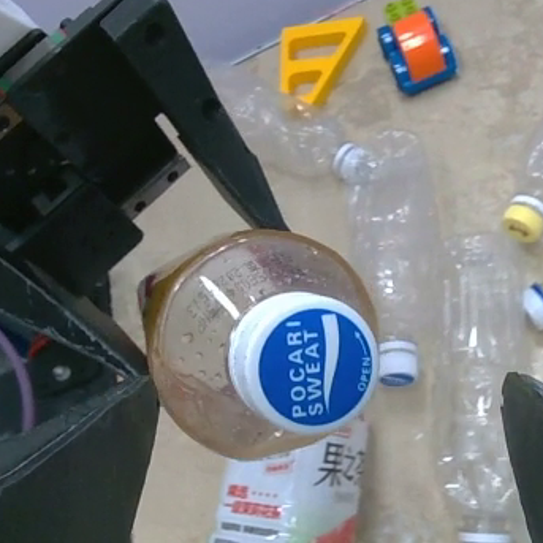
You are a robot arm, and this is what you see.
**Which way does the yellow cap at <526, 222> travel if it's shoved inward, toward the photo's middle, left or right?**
left

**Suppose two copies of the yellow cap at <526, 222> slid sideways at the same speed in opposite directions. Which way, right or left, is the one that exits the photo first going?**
right

